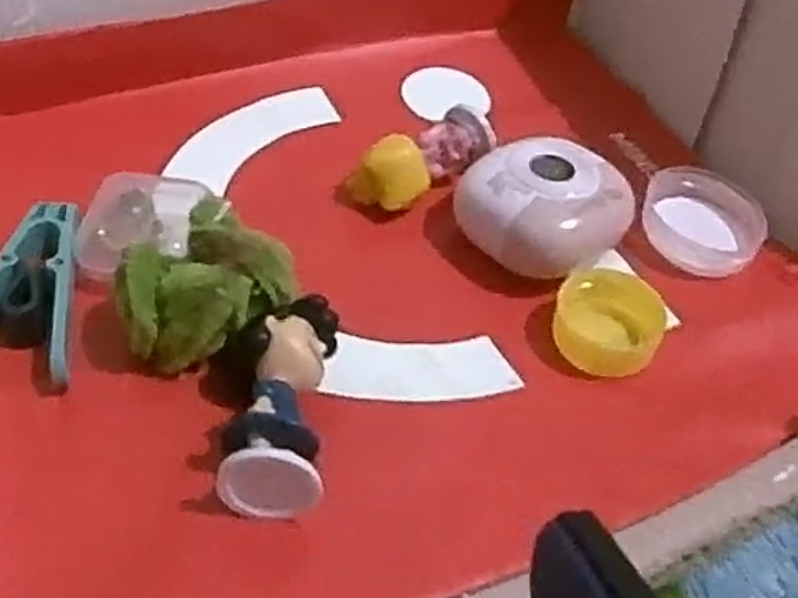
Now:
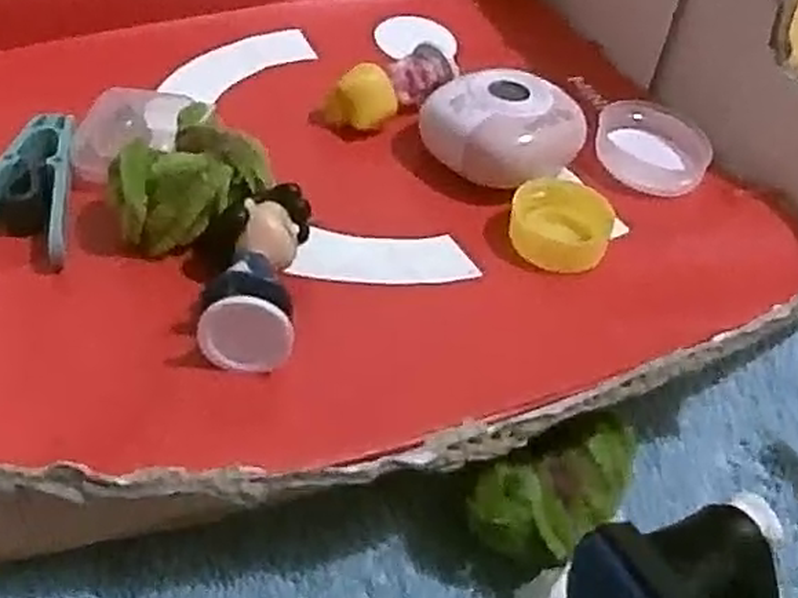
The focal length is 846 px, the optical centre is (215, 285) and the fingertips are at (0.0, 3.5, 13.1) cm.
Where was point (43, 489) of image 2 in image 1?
out of view
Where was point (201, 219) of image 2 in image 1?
[218, 338]
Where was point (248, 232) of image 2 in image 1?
[270, 356]
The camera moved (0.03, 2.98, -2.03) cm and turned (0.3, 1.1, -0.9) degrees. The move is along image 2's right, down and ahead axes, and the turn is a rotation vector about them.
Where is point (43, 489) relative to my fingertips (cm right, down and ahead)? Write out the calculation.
Match in image 1: out of view, so can't triangulate
Estimated depth ≈ 13.2 cm
Right of the camera ≈ -2.8 cm
Down from the camera ≈ 3.3 cm
Offset = (right, down, depth) - fingertips = (-2.8, 3.3, 13.2) - (0.0, 3.5, 13.1) = (-2.8, -0.2, 0.1) cm
Between the fingers? maybe
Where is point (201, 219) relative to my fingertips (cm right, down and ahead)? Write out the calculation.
Match in image 1: (218, 338)
Lens distortion: small
Without the rotation = (218, 338) rotated by (-0.3, -1.1, 0.9) degrees = (201, 342)
Parallax in y = 342 - 219 = 123 px
Pixels from centre = 342 - 285 = 57 px
Depth = (focal length * move down - pixels from centre * move ahead) / parallax = (846 * 2.98 - 57 * (-2.03)) / 123 = (2521.08 - (-115.71)) / 123 = 2636.79 / 123 = 21.4 cm
Right of the camera = (x - centre x) * depth / focal length = (201 - 215) * 21.4 / 846 = -0.4 cm
Down from the camera = (y - centre y) * depth / focal length = (219 - 285) * 21.4 / 846 = -1.7 cm
Offset = (right, down, depth) - fingertips = (-0.4, -1.7, 21.4) - (0.0, 3.5, 13.1) = (-0.4, -5.2, 8.3) cm
Between the fingers? no
